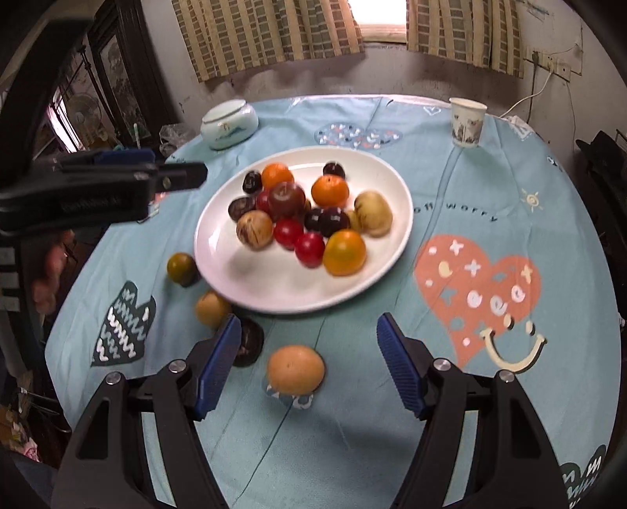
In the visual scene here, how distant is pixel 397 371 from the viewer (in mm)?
87

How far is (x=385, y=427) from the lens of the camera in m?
0.15

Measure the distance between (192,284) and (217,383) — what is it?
218mm

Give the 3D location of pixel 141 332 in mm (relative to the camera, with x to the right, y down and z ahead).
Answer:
(-212, 96, 236)

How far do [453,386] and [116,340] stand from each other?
362 millimetres

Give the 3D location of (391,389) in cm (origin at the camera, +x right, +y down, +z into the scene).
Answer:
(6.5, 10.9, 16.6)

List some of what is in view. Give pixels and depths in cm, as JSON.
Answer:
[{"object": "tan-orange fruit", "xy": [296, 369], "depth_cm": 16.3}, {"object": "blue patterned cloth", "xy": [490, 195], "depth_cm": 25.7}, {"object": "plate", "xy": [266, 282], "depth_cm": 24.5}]

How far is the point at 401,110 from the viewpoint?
44.2cm

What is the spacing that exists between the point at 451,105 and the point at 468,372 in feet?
1.34

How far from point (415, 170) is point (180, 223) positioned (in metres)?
0.37

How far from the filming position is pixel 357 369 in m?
0.18

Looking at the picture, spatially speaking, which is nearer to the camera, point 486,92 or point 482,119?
point 482,119

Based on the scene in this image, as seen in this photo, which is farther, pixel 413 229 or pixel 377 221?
pixel 413 229

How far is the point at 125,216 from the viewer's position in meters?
0.08

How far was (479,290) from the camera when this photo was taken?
7.62 inches

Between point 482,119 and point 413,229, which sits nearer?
point 413,229

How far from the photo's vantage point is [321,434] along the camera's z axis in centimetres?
15.4

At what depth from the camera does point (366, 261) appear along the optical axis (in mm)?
233
